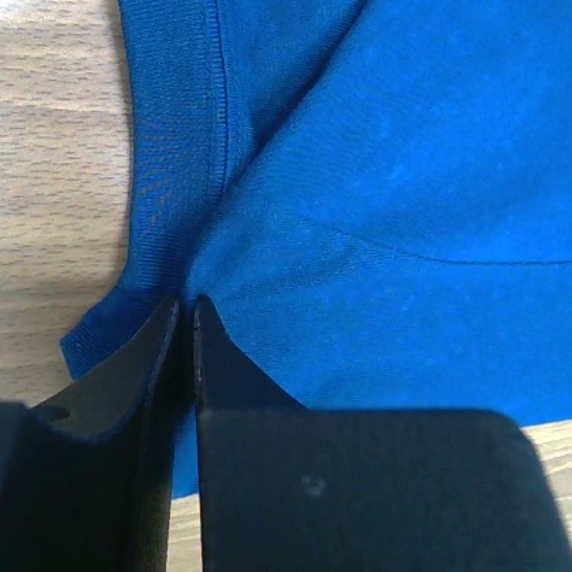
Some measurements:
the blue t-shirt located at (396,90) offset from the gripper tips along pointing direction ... 4.3 centimeters
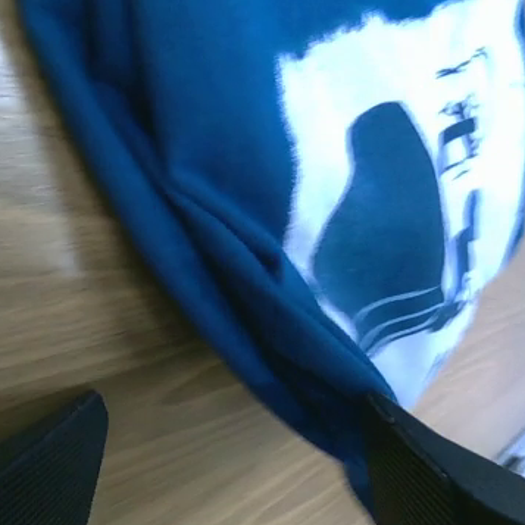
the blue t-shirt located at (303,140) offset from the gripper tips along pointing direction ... 4.1 centimeters
